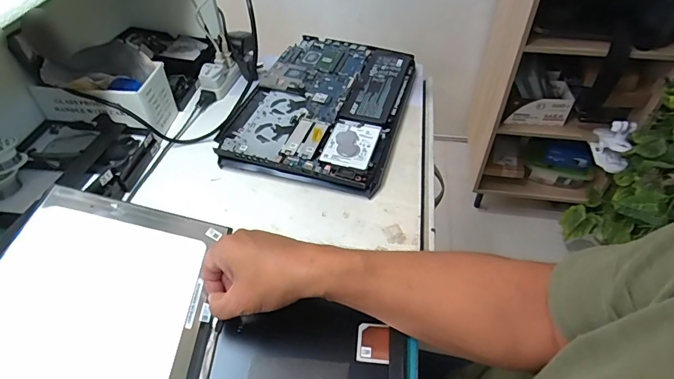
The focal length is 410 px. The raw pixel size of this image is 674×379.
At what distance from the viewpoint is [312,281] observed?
381mm

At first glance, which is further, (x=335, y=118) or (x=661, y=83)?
(x=661, y=83)

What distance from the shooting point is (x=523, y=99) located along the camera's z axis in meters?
1.198

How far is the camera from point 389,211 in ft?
1.829

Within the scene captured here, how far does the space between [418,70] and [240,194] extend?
1.440 feet

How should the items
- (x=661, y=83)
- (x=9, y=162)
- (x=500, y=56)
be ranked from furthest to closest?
1. (x=500, y=56)
2. (x=661, y=83)
3. (x=9, y=162)

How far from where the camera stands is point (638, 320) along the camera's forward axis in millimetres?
238

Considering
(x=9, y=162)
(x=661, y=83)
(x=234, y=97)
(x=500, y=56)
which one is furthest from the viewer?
(x=500, y=56)

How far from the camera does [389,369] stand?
40.5cm

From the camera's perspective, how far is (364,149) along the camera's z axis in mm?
607

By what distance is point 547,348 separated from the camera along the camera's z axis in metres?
0.344

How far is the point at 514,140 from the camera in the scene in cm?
136.1

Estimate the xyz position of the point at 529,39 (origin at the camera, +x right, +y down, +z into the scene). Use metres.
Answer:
(0.494, -0.385, 1.060)

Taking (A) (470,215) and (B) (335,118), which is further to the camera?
(A) (470,215)

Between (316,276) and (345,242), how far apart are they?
0.515 ft

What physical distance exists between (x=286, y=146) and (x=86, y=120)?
324mm

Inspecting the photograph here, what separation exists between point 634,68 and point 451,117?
0.697m

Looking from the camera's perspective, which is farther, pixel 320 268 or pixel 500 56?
pixel 500 56

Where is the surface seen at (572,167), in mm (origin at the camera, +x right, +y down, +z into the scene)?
(782, -74, 1371)

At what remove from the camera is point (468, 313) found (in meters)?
0.364

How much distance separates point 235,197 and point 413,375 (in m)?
0.332

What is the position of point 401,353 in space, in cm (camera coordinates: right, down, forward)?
(6.5, 16.5, 41.7)

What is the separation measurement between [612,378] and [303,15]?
1.717 meters
